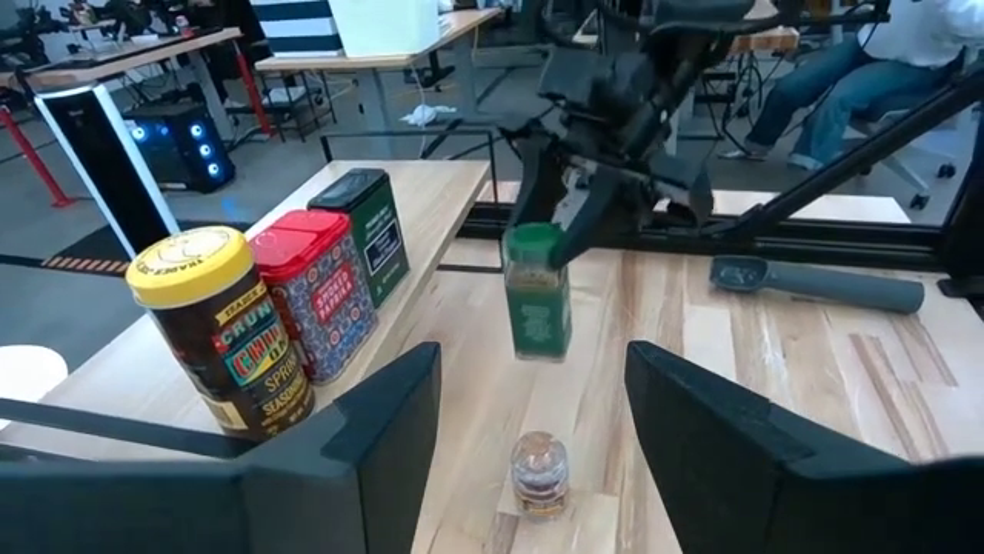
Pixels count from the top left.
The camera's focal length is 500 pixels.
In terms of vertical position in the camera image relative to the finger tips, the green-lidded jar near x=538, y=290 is further up.
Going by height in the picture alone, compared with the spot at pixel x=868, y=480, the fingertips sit higher.
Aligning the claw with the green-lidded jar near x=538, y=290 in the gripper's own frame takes 0.8in to the right and 2.9in down.
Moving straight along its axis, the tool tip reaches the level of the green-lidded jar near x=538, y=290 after 9.5in.
